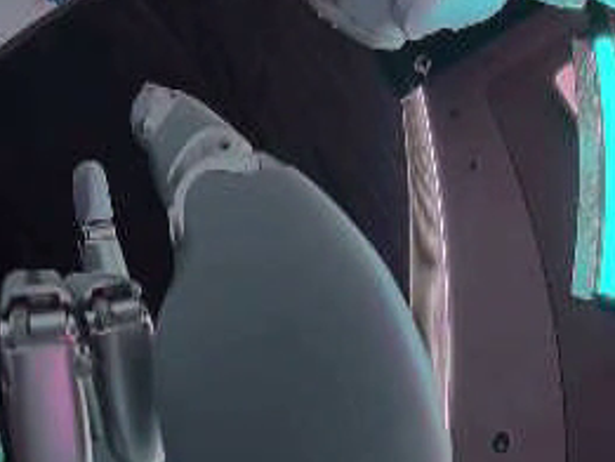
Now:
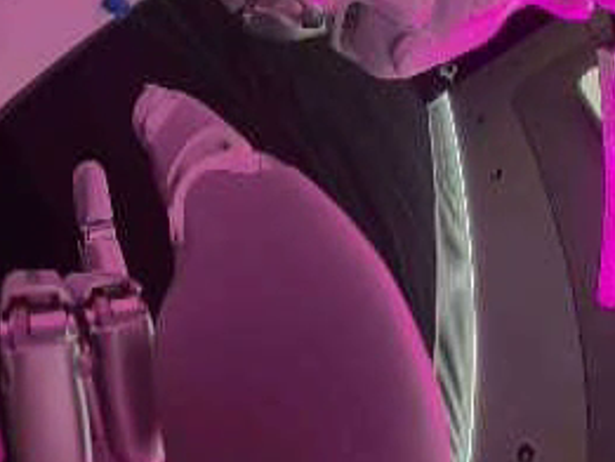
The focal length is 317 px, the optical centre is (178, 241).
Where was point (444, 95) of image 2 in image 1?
[418, 89]
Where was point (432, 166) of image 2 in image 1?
[406, 164]
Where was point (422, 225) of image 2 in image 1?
[396, 222]
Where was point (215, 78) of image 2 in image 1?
[182, 73]
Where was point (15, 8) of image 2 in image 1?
out of view
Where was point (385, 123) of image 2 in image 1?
[358, 121]
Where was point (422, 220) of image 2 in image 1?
[396, 217]
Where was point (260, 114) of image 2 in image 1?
[228, 110]
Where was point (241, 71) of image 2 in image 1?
[210, 67]
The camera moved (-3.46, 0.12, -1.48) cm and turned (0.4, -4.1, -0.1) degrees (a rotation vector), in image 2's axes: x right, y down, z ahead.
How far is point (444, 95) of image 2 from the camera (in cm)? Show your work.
In image 1: (418, 89)
Lens distortion: too large to triangulate
Estimated depth ~ 206.6 cm
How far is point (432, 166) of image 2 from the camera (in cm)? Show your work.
In image 1: (406, 164)
Lens distortion: too large to triangulate
Estimated depth ~ 181.9 cm
